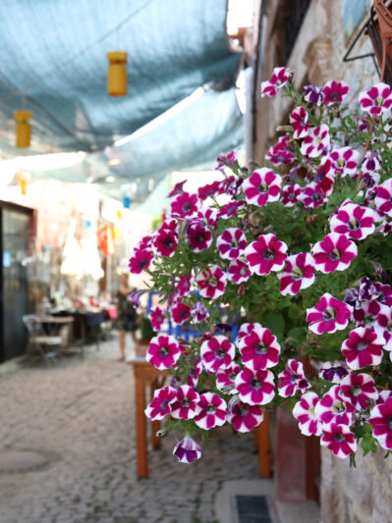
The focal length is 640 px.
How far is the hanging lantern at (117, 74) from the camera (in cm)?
457.4
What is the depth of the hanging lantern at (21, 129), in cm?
549.2
